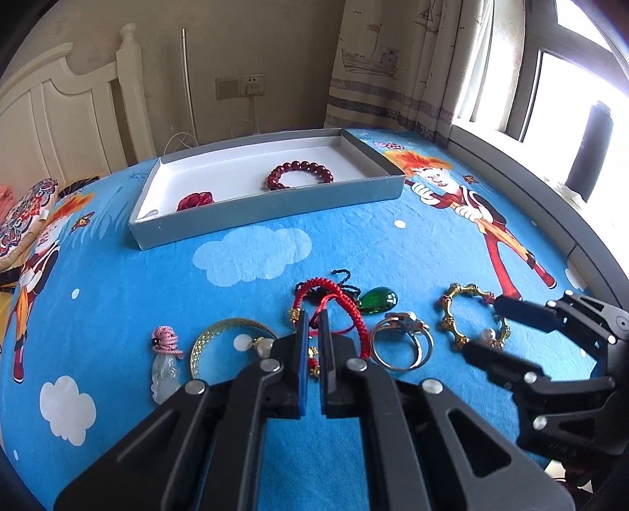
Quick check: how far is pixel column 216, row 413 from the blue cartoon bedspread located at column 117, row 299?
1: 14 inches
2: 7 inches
2: 7 inches
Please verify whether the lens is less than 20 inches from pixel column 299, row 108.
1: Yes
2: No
2: No
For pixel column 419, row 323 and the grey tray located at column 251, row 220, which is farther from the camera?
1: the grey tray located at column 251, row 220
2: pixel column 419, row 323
1: the grey tray located at column 251, row 220
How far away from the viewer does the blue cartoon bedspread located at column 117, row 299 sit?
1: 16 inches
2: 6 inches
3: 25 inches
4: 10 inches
2: 6 inches
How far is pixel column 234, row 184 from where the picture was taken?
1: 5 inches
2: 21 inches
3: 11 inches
3: 11 inches
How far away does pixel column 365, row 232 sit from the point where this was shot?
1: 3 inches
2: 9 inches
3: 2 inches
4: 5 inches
2: 9 inches
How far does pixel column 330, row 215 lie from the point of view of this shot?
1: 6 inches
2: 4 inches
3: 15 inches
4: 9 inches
4: 9 inches
